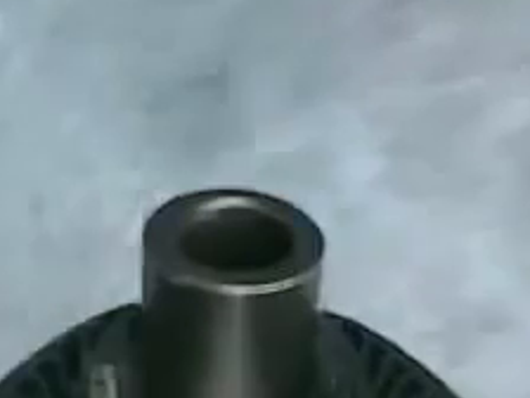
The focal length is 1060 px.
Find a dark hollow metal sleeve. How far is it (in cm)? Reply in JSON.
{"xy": [228, 323], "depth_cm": 10.7}
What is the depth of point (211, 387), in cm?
11.1
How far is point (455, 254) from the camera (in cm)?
15.9
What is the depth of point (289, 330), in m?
0.111
